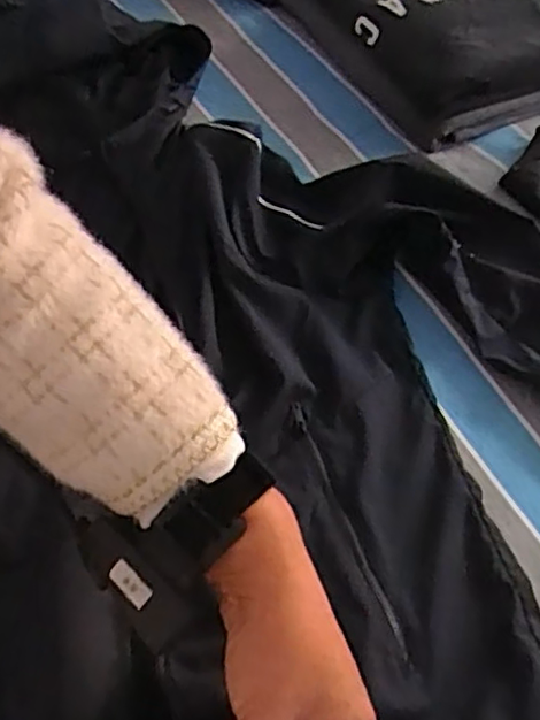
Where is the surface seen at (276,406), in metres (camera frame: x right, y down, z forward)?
(0.005, 0.037, 0.570)

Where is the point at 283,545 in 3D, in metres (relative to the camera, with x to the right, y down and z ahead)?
(0.006, 0.087, 0.337)

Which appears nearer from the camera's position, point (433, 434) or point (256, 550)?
point (256, 550)

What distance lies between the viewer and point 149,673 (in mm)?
430

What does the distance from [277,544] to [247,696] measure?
0.225ft

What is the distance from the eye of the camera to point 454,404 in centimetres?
59.0

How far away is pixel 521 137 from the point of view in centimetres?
77.7

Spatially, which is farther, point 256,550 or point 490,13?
point 490,13

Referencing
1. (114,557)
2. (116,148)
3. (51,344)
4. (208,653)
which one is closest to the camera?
(51,344)

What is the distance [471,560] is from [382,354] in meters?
0.181

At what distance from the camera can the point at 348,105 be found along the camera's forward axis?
31.37 inches

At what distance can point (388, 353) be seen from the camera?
1.980ft

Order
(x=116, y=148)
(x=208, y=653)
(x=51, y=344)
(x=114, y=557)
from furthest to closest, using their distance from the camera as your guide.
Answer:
(x=116, y=148) → (x=208, y=653) → (x=114, y=557) → (x=51, y=344)

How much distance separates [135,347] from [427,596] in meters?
0.281

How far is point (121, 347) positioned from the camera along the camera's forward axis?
331 mm

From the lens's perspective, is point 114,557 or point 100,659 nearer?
point 114,557

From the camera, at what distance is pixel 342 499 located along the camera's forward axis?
1.769ft

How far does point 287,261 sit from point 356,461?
0.199m

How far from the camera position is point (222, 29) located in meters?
0.857

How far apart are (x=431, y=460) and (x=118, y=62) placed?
1.767 ft

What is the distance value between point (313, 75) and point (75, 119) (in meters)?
0.268

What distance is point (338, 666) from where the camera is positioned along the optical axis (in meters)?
0.334

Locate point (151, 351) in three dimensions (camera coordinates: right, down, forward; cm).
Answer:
(-5.6, -0.4, 34.0)
